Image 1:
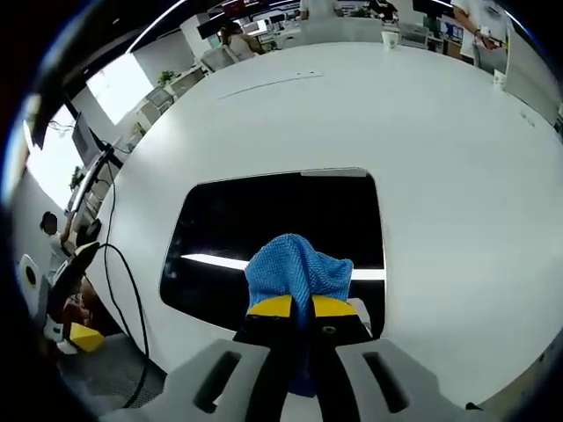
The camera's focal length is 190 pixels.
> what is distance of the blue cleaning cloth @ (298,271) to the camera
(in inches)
4.2
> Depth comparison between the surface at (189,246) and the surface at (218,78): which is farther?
surface at (218,78)
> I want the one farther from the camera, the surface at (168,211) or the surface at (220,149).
surface at (220,149)
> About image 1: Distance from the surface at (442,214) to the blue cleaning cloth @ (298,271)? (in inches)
5.8
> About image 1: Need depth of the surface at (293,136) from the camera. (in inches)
9.3
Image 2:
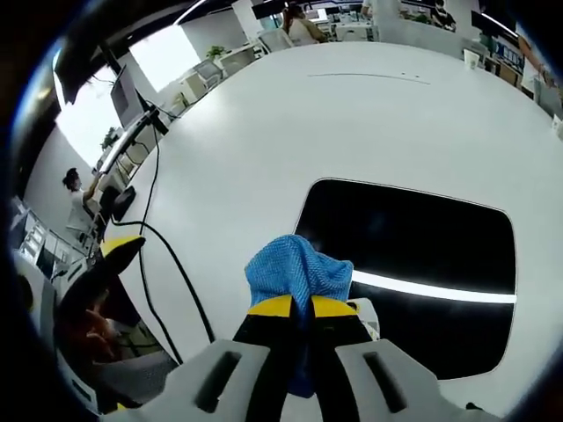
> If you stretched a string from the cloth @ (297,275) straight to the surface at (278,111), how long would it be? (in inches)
12.0
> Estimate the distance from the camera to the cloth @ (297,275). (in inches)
4.2
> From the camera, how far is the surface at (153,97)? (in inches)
103.1
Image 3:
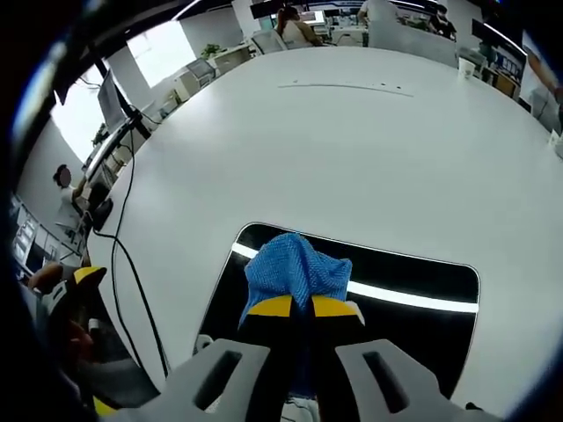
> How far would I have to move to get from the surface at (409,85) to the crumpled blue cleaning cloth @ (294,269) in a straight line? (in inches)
18.9
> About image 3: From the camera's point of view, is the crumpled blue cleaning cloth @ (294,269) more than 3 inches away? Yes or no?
yes
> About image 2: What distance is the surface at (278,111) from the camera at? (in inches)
12.1
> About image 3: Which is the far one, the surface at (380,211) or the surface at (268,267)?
surface at (380,211)
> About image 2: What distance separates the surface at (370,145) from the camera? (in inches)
7.9
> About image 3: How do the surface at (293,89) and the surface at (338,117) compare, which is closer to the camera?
surface at (338,117)
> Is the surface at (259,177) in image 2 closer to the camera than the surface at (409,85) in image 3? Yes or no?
yes
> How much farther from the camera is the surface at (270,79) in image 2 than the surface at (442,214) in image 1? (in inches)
12.7
